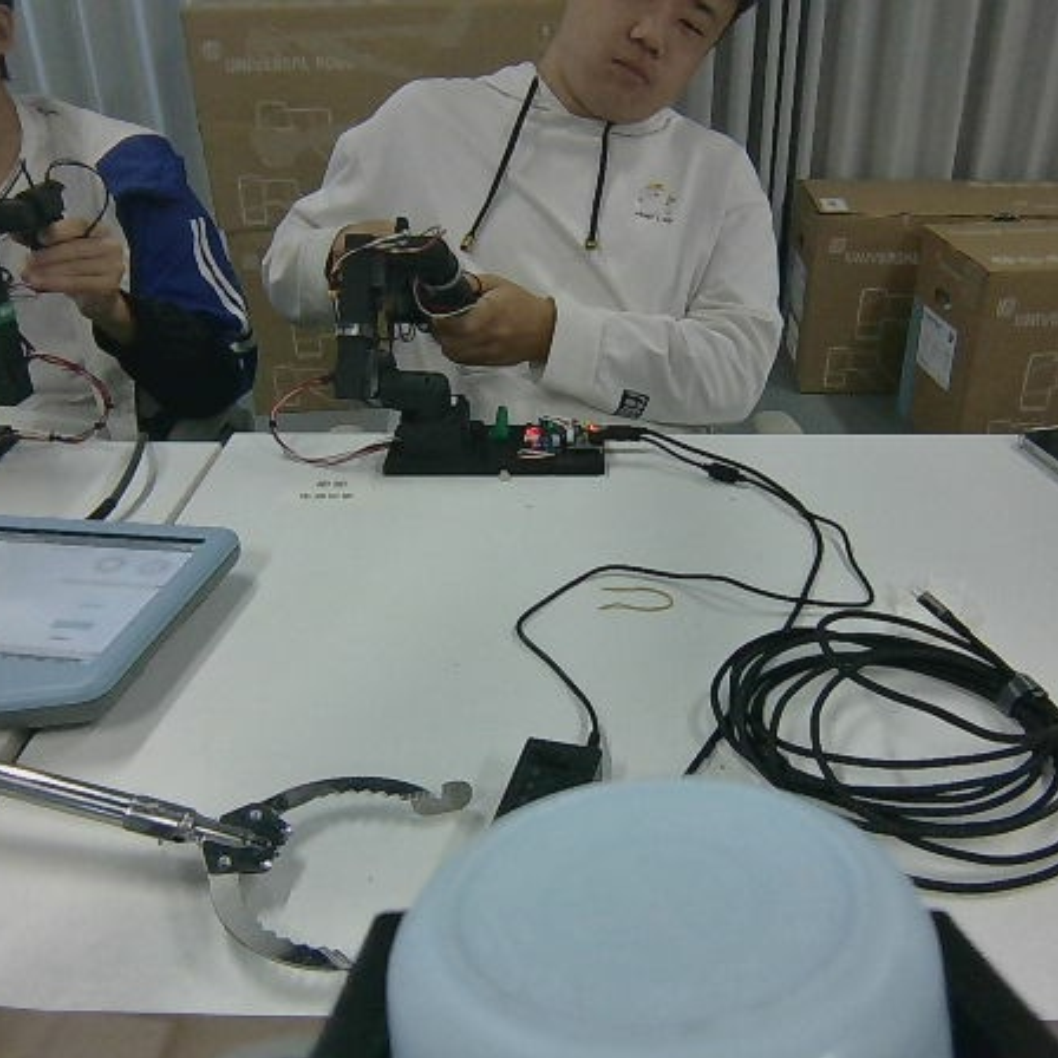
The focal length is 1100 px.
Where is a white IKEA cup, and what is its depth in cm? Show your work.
Pixel: (676, 955)
Edges: (393, 956), (938, 956)
Span in the image = 938 − 393 = 545 px
Actual span ≈ 5.8 cm
Distance = focal length × actual span ÷ span in the image = 1100 × 5.8 ÷ 545 = 11.7 cm
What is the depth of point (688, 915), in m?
0.12
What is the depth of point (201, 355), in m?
1.29
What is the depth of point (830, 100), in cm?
292.7
